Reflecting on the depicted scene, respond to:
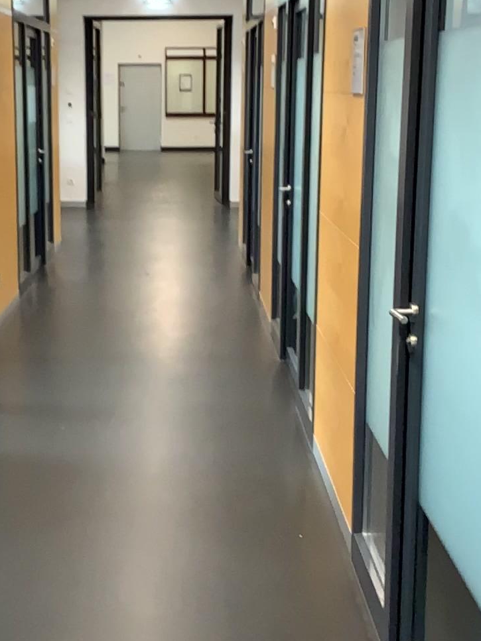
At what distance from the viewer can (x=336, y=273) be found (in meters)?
3.99

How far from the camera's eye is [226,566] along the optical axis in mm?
3584

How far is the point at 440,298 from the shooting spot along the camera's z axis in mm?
2675

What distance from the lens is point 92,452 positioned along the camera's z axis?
4.58m

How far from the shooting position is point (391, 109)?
3.25 meters

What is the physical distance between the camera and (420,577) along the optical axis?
9.96 feet

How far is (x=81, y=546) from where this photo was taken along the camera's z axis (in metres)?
3.69

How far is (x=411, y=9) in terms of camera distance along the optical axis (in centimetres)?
315

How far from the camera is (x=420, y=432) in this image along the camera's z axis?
2.85 metres
